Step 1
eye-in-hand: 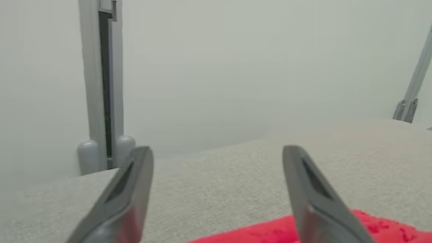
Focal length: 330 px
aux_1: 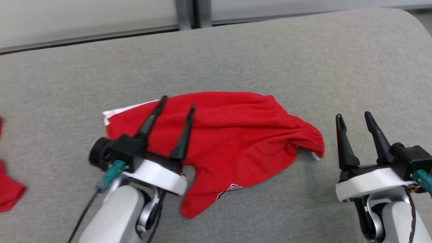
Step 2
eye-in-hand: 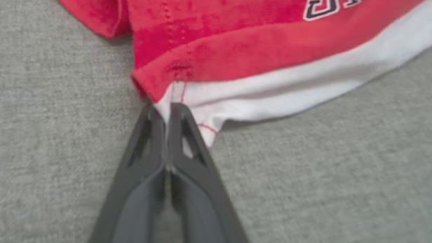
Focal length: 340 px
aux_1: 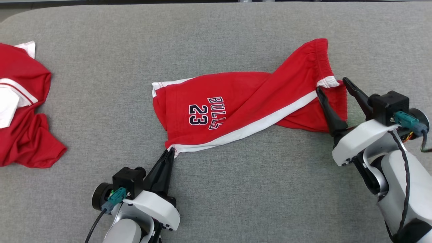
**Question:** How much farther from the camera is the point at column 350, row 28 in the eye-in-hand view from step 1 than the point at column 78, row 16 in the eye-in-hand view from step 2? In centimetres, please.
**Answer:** 77.6

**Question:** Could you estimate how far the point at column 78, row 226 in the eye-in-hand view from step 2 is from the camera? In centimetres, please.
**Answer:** 8.4

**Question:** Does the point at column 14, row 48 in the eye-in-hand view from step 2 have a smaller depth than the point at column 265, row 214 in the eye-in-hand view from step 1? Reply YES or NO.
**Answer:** YES

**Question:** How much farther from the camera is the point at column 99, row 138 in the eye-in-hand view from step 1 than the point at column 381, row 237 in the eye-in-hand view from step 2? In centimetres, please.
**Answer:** 56.2

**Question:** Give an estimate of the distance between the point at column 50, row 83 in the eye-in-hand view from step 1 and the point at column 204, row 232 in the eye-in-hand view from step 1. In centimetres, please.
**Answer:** 43.8

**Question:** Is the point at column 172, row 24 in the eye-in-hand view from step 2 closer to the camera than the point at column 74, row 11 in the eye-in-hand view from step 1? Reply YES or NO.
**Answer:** YES

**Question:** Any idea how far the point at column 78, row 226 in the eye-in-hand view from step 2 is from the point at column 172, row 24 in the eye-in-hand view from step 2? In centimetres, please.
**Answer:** 6.7

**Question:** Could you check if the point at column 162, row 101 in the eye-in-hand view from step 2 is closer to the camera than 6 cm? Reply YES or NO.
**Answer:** NO

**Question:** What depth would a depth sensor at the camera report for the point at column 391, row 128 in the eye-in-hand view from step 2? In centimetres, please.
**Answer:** 13.2

